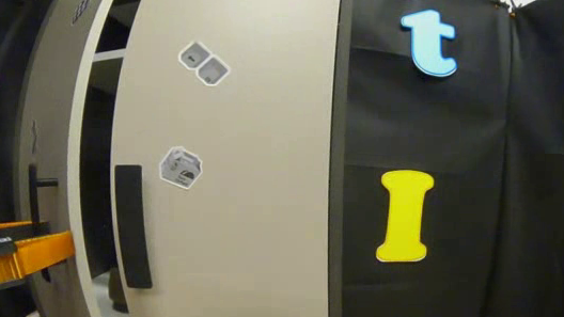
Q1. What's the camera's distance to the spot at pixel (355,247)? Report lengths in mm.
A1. 1049

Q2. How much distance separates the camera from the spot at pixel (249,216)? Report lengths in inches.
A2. 15.5

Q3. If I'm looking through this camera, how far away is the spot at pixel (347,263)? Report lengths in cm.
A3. 104.8

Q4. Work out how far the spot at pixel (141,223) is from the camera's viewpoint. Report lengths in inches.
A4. 13.3

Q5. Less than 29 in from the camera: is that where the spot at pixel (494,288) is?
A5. No.

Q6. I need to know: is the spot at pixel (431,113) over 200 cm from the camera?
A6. No.

